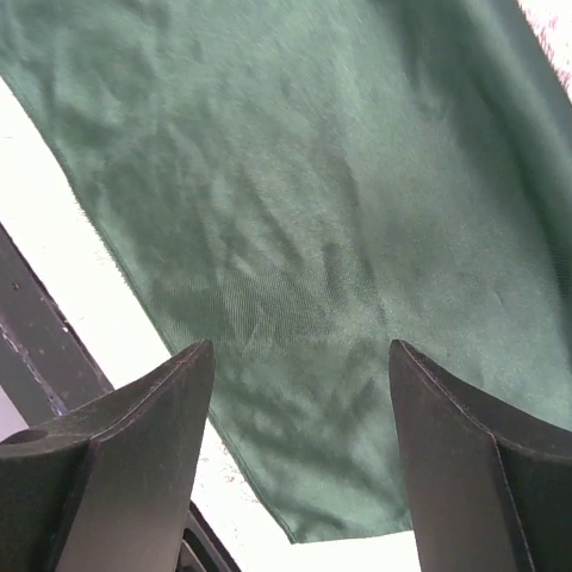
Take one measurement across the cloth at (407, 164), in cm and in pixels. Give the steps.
True size ≈ 23.5 cm
Edges: (153, 321), (554, 74)
Size in pixels = √((554 - 153)² + (321 - 74)²) = 471 px
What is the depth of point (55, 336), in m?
0.337
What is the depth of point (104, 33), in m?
0.232
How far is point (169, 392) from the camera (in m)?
0.101
